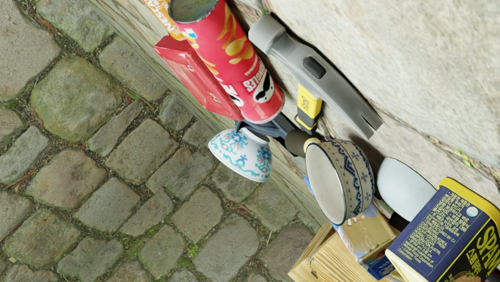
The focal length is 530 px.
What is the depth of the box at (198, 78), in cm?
86.9
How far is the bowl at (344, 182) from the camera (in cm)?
71.5
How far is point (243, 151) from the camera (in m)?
1.074
